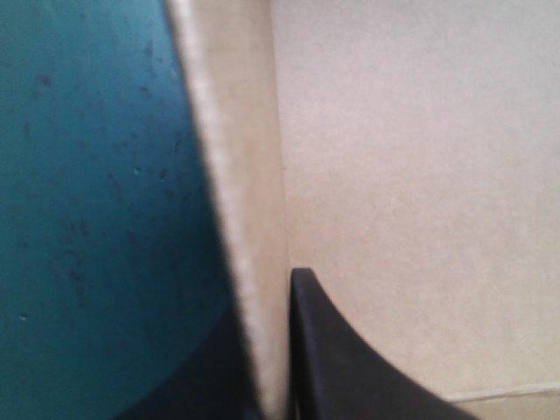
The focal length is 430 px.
1. From the camera, how far is pixel (433, 376) in meters? Roughly is fine. Leave out the unit.
0.18
2. How far is pixel (364, 186) from where the picture was taken in meters? Roughly is fine. Leave out the unit.
0.17
3. Could you estimate how far pixel (240, 338) is from the camera in meters? Roughly is fine. Leave out the unit.
0.08
4. Depth reading at pixel (544, 139) in meters? Roughly is fine. Leave out the unit.
0.17
5. Judging from the image, how far is pixel (433, 376) from pixel (544, 139) in meters? Roughly is fine. Leave out the unit.
0.10
6. What distance is there between pixel (448, 214) and pixel (364, 186) in meters? Roughly is fine. Leave out the unit.
0.03
7. I'd like the distance from the camera to pixel (448, 214). [meters] Roughly is fine. Leave out the unit.
0.17
8. Could you estimate how far pixel (66, 376) is from the camera in meters? Roughly is fine. Leave out the unit.
0.18
